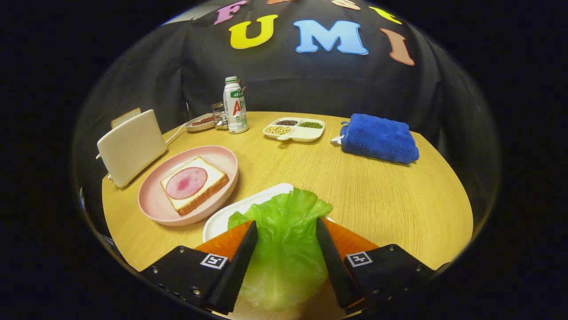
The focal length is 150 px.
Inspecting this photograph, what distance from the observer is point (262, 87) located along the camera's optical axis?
0.645 meters

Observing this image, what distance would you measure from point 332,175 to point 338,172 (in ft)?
0.062

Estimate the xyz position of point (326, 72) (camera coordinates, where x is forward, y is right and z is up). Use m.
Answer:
(0.523, 0.179, 0.497)

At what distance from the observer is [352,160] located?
299 mm

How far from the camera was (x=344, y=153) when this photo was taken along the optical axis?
0.322 m

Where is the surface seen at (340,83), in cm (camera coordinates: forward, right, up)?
(54.5, 24.2, 43.8)

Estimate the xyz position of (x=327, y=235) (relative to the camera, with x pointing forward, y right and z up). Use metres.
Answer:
(0.105, 0.033, -0.067)

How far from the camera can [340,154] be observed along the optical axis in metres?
0.316

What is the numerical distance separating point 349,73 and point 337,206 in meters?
0.666

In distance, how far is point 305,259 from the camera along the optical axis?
108 mm

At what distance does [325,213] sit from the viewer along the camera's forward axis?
6.08 inches

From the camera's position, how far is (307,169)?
27.2 cm

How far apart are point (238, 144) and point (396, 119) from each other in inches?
29.96

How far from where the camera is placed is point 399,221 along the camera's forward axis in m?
0.167

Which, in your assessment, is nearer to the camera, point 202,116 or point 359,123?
point 359,123

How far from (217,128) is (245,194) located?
36.9 cm

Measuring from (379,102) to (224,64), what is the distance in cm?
88.1

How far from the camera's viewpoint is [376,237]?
0.503 feet

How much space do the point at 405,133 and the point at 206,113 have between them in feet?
3.553

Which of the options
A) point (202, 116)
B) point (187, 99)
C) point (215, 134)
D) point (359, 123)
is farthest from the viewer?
point (187, 99)

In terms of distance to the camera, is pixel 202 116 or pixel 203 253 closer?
pixel 203 253

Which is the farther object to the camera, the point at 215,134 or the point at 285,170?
the point at 215,134

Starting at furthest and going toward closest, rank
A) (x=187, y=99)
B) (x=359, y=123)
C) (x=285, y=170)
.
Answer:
(x=187, y=99) → (x=359, y=123) → (x=285, y=170)
